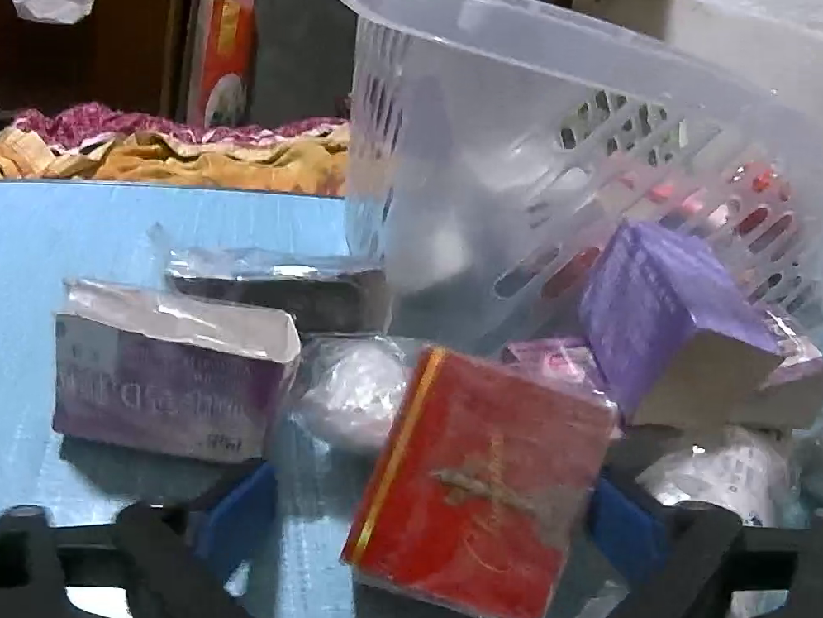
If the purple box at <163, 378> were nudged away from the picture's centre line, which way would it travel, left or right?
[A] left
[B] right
A
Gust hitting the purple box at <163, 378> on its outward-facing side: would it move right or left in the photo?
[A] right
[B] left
A
